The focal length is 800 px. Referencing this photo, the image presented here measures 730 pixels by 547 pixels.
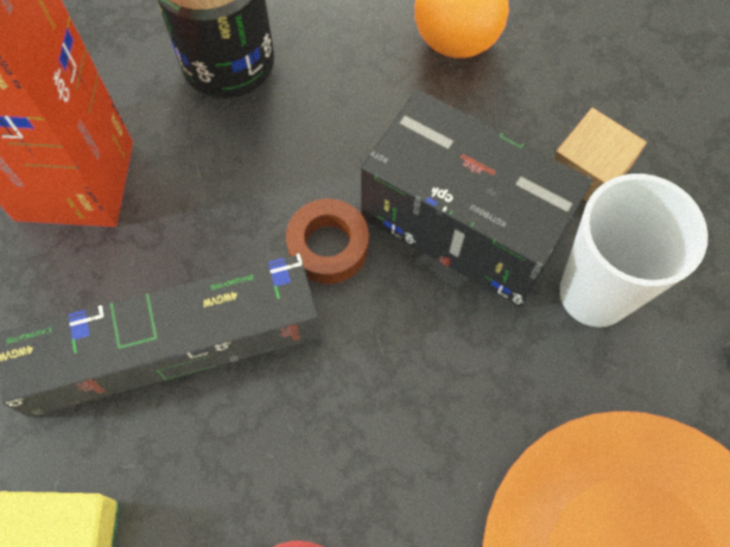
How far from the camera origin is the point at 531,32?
63.1 cm

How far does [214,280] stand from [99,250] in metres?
0.107

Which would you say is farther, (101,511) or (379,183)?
(379,183)

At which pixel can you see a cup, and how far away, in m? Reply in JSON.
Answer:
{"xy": [633, 242], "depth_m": 0.519}

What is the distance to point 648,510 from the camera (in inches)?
19.38

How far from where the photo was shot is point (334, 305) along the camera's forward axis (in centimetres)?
54.6

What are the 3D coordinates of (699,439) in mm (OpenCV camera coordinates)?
(207, 103, 496)

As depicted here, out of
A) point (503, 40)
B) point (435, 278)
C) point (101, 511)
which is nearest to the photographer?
point (101, 511)

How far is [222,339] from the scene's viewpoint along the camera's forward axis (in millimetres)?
492

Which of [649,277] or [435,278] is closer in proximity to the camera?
[649,277]

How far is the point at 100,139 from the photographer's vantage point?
52.4 cm

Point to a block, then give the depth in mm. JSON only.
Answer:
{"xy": [600, 150], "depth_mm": 553}

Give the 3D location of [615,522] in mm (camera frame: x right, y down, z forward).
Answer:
(153, 152, 490)

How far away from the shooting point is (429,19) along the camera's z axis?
0.580m

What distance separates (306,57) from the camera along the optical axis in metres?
0.622

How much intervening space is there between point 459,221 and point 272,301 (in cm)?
12.7

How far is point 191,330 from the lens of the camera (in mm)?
495

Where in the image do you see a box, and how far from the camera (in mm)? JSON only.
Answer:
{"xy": [469, 196], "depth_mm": 494}

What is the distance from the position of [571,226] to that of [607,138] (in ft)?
0.214

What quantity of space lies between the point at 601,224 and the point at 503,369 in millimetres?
113
